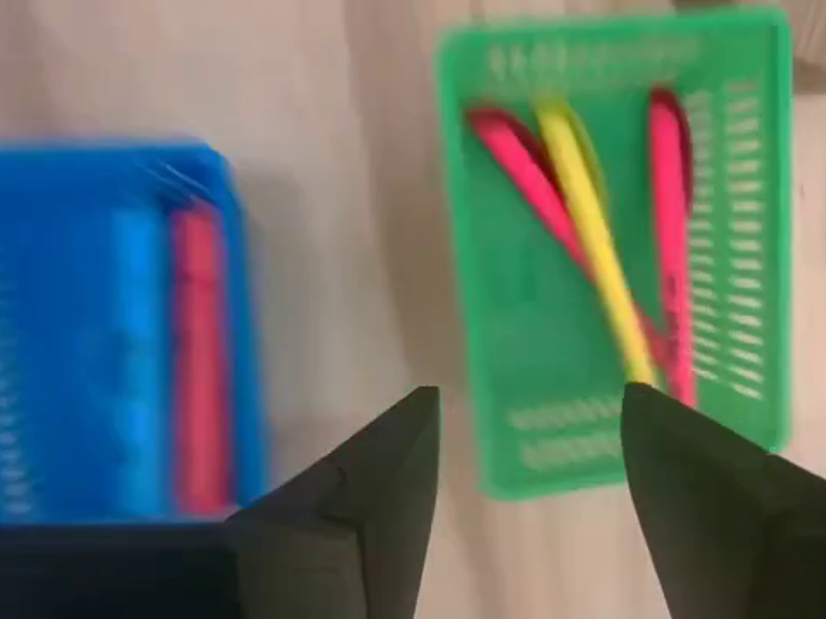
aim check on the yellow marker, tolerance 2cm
no
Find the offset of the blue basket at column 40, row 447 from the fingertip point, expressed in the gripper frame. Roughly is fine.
left by 19cm / down by 7cm / forward by 9cm
